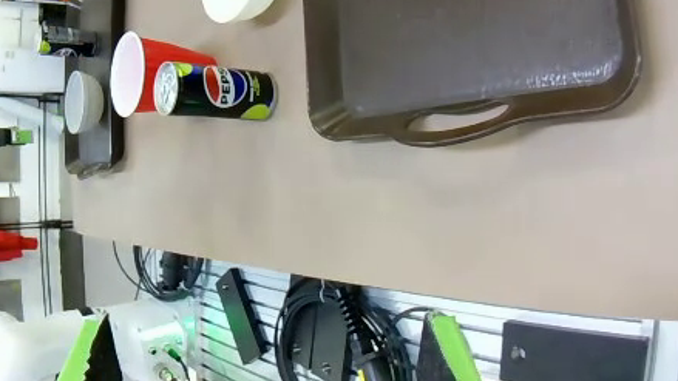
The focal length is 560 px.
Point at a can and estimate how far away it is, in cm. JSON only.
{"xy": [210, 91], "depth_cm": 52.1}
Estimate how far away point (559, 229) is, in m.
0.326
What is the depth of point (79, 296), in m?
3.914
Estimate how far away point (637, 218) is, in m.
0.281
